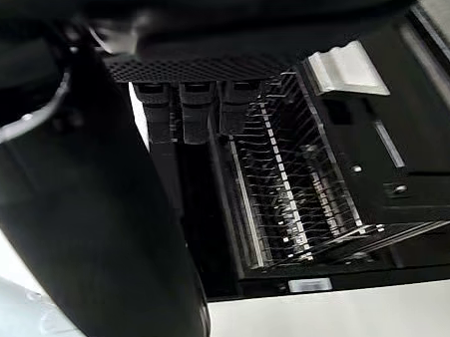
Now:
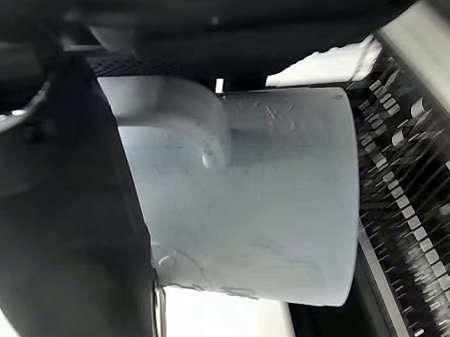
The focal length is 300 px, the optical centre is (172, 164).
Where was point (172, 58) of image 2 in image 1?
on the gripper
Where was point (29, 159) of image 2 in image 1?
on the gripper
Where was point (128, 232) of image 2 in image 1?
on the gripper
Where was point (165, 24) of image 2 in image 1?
on the gripper
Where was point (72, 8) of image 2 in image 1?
on the gripper
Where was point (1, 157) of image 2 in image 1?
on the gripper
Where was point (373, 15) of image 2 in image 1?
on the gripper
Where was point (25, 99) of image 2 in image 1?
on the gripper
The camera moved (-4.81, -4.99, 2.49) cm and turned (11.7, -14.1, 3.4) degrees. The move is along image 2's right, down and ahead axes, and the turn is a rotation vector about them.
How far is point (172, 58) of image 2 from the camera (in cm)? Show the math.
Same point in image 1: it moves with the camera, so can't triangulate
Depth: about 6.1 cm
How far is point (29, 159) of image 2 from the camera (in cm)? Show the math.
Same point in image 1: it moves with the camera, so can't triangulate
Depth: about 4.8 cm
